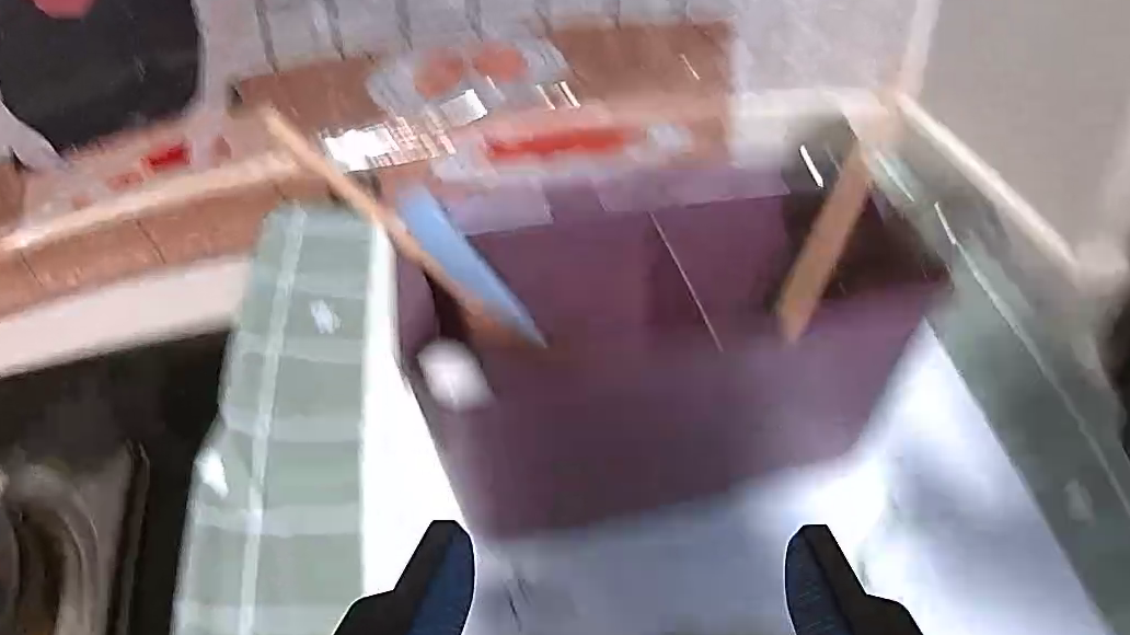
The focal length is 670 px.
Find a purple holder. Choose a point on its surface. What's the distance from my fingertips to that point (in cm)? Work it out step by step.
Where the fingertips would meet: pixel (625, 531), depth ≈ 13.1 cm
Purple holder: pixel (668, 389), depth ≈ 21.1 cm
Ahead = object depth - fingertip depth = 21.1 - 13.1 = 8.0 cm
Right of the fingertips ≈ 1.3 cm
Down from the fingertips ≈ -2.4 cm
Distance = √(ahead² + right² + down²) = √(8.0² + 1.3² + (-2.4)²) = 8.5 cm
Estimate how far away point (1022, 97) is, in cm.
34.0
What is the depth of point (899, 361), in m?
0.24
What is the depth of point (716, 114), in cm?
42.1
